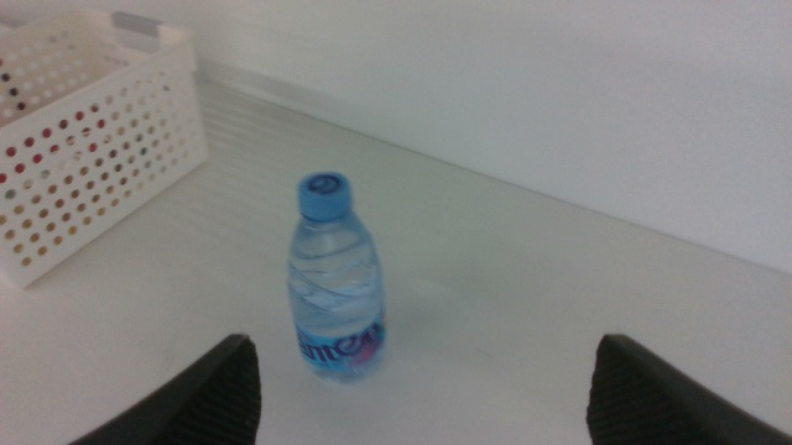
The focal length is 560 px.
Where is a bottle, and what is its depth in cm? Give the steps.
Location: (337, 283)
Endpoints: (287, 280), (382, 272)
Apparent span = √((382 − 287)² + (280 − 272)²) = 95 px
Physical span ≈ 6.1 cm
Depth = focal length × physical span / apparent span = 560 × 6.1 / 95 = 36.0 cm
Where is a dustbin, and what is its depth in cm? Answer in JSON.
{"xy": [87, 124], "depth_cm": 48.6}
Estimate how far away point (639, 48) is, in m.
0.445
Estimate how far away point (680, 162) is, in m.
0.479
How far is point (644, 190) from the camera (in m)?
0.513
